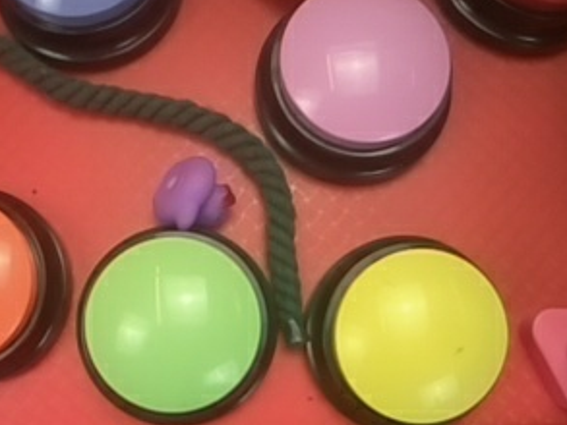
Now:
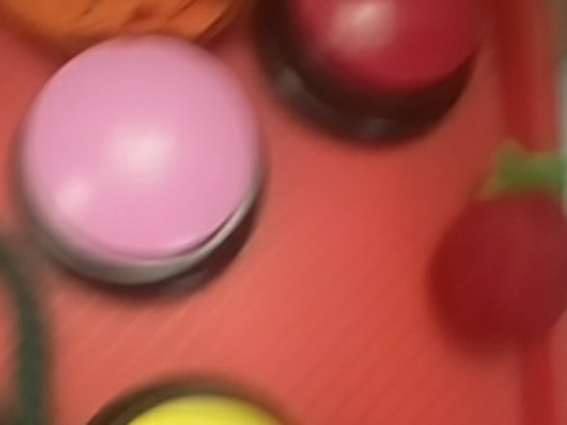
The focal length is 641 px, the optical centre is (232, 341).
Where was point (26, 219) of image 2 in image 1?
[266, 126]
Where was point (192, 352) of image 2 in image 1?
[395, 225]
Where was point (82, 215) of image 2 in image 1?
[319, 117]
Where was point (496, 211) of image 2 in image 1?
out of view
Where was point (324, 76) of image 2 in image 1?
[493, 2]
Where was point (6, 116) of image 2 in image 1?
[243, 49]
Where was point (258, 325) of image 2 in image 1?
[444, 203]
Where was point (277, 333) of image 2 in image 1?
[460, 209]
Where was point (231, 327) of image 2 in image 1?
[423, 205]
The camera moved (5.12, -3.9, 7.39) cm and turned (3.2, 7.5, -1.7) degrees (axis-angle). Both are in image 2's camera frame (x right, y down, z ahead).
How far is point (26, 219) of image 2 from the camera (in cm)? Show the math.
In image 1: (266, 126)
Lens distortion: small
With the camera's turn undone = (266, 126) rotated by (-3.2, -7.5, 1.7) degrees = (188, 165)
Shift in x = 188 - 26 = 162 px
Pixels from centre = 188 - 232 = -44 px
Depth = (focal length · move right - pixels from centre · move ahead) / shift = (641 · 5.12 - (-44) · 7.39) / 162 = (3281.92 - (-325.16)) / 162 = 3607.08 / 162 = 22.3 cm
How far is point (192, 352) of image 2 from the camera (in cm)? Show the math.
In image 1: (395, 225)
Lens distortion: small
With the camera's turn undone = (395, 225) rotated by (-3.2, -7.5, 1.7) degrees = (310, 268)
Shift in x = 310 - 192 = 118 px
Pixels from centre = 310 - 232 = 78 px
Depth = (focal length · move right - pixels from centre · move ahead) / shift = (641 · 5.12 - 78 · 7.39) / 118 = (3281.92 - 576.42) / 118 = 2705.5 / 118 = 22.9 cm
